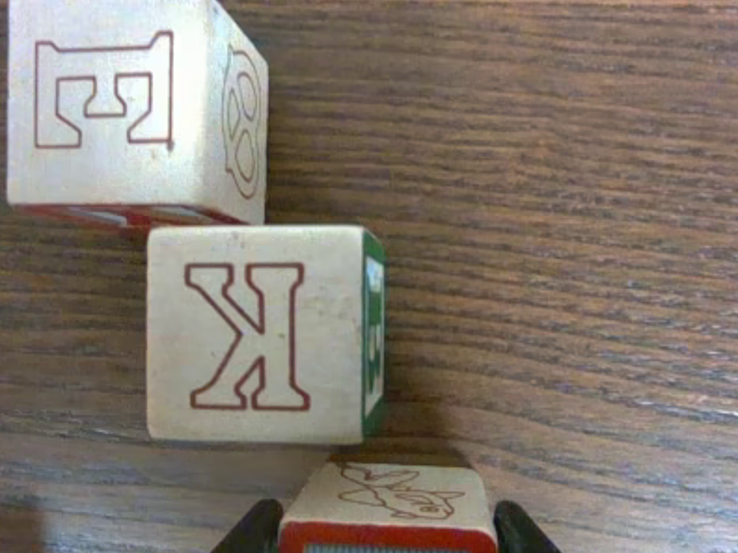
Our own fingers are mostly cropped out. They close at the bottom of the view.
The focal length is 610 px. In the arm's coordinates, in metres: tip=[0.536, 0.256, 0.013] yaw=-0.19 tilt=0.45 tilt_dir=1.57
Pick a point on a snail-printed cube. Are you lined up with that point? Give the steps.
Snail-printed cube: pixel (386, 537)
Spot straight below the gripper: (382, 532)
Error right in the picture ≈ 0.002 m
Error up in the picture ≈ 0.005 m
Picture right, in the arm's axes = (cos(yaw), sin(yaw)) = (cos(-0.19), sin(-0.19)) = (0.982, -0.189)
Picture up, in the arm's axes = (-sin(yaw), cos(yaw)) = (0.189, 0.982)
Move = error right · picture right + error up · picture up = 0.002 · (0.982, -0.189) + 0.005 · (0.189, 0.982) = (0.003, 0.005) m
New position = tip + move = (0.536, 0.256) + (0.003, 0.005) = (0.539, 0.261) m
Distance to move = √(0.003² + 0.005²) = 0.006 m
Lined up (within 0.02 m)? 0.006 < 0.02, so yes
